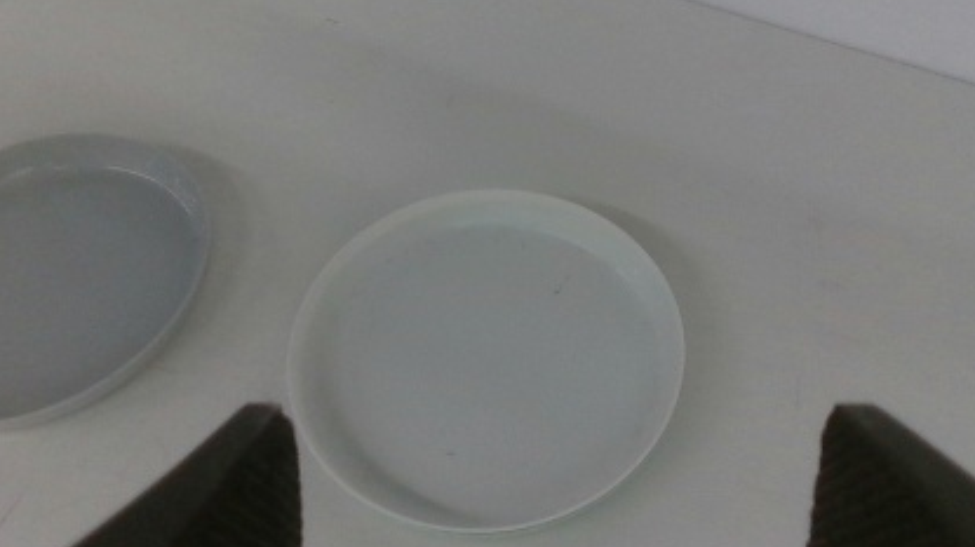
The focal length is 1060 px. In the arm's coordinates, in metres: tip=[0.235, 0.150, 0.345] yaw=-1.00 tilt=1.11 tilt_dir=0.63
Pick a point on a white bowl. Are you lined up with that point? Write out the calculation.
White bowl: at (485, 355)
Spot straight below the gripper: below the picture
Offset right in the picture ≈ -0.052 m
Offset up in the picture ≈ 0.237 m
Picture right, in the arm's axes = (cos(yaw), sin(yaw)) = (cos(-1.00), sin(-1.00)) = (0.540, -0.841)
Picture up, in the arm's axes = (-sin(yaw), cos(yaw)) = (0.841, 0.540)
Move = offset right · picture right + offset up · picture up = -0.052 · (0.540, -0.841) + 0.237 · (0.841, 0.540) = (0.171, 0.172) m
New position = tip + move = (0.235, 0.150) + (0.171, 0.172) = (0.406, 0.322) m
Length of the move = √(0.171² + 0.172²) = 0.243 m
Lined up (within 0.02 m)? 0.243 ≥ 0.02, so no
